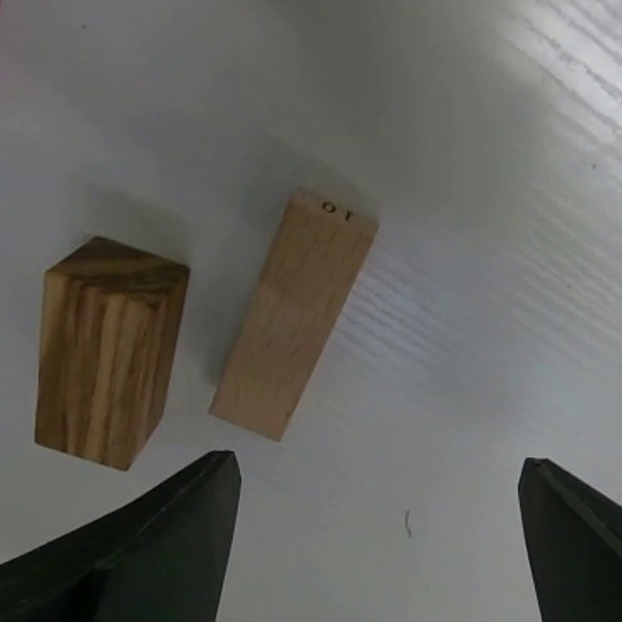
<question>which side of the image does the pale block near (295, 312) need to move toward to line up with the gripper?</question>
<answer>right</answer>
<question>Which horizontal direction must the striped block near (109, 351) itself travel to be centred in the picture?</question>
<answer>right</answer>
